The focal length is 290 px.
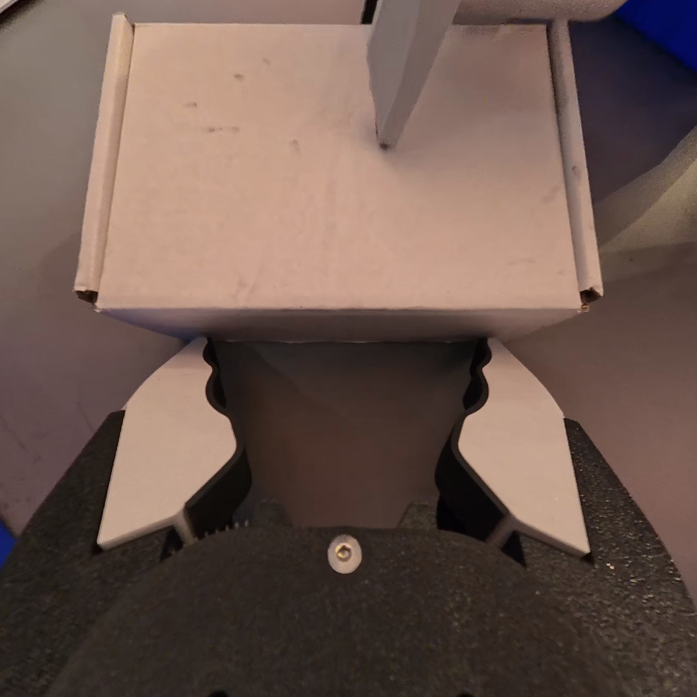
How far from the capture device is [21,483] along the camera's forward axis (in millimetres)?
127

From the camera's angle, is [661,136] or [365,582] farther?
[661,136]

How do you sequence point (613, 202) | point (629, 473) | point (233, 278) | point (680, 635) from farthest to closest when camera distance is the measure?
1. point (613, 202)
2. point (629, 473)
3. point (233, 278)
4. point (680, 635)

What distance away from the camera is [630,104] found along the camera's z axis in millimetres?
160

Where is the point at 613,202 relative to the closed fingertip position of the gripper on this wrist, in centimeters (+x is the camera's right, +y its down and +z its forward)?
(13.8, -6.7, 0.7)

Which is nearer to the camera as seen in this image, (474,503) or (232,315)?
(474,503)

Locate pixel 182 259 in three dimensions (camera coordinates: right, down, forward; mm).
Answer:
(-51, -27, 89)

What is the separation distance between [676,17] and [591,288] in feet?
0.64

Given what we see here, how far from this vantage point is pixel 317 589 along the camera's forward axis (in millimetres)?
45

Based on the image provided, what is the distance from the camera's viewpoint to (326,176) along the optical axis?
93mm

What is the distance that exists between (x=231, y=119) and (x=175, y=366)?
8.3cm

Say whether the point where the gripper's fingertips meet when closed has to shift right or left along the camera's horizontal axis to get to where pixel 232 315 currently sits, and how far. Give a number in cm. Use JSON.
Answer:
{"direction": "left", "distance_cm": 3.6}

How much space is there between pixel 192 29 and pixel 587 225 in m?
0.15

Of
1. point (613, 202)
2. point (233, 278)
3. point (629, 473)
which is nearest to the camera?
point (233, 278)

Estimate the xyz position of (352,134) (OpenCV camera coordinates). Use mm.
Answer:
(1, -70, 95)

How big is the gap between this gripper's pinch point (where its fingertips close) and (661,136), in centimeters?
20.0

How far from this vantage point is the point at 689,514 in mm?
126

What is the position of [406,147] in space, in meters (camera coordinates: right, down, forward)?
(0.019, -0.065, 0.094)

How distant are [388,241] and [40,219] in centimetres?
18.1

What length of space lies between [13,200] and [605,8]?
24.7 centimetres

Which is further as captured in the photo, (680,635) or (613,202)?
(613,202)

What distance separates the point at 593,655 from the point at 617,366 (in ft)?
0.45

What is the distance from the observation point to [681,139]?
0.16 meters

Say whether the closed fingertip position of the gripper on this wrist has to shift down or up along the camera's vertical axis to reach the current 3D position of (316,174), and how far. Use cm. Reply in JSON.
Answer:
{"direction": "up", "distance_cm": 4.7}

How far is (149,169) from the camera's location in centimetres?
9.3

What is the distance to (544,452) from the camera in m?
0.07

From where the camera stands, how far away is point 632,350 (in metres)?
0.14
